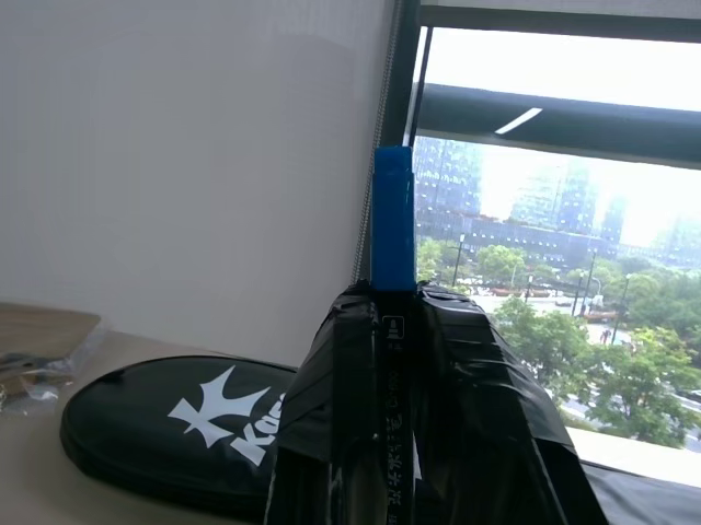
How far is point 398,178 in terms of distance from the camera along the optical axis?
92 mm

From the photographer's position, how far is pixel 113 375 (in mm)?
394

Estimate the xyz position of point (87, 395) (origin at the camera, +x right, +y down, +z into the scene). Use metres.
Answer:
(-0.219, 0.111, 0.362)

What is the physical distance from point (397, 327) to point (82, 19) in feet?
3.173

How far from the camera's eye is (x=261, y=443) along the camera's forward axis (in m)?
0.315

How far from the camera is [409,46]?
61.0 centimetres

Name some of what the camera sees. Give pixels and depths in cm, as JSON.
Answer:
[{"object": "blue cap", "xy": [392, 219], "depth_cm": 9.1}]

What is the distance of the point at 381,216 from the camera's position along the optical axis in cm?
9.2

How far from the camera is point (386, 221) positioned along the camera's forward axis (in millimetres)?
92

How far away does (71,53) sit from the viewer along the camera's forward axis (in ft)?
2.578

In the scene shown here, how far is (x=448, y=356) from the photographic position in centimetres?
6.5

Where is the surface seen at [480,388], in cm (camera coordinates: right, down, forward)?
(1.9, 1.7, 5.9)

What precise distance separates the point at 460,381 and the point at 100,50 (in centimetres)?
94.6
